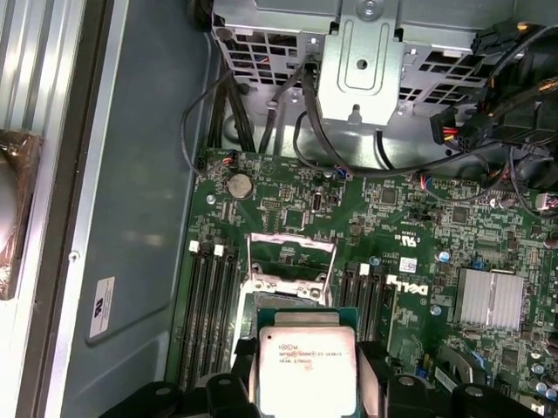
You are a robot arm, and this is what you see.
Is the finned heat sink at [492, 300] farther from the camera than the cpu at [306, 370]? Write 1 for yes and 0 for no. 1
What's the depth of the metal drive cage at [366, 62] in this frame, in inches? Roughly 8.2in.
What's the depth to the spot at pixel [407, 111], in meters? It's 0.298m away.
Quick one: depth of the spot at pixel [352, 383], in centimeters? Maybe 14.6cm.
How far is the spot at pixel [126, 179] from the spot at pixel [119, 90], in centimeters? I get 4.8cm.
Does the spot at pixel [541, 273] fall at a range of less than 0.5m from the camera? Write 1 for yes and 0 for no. 1
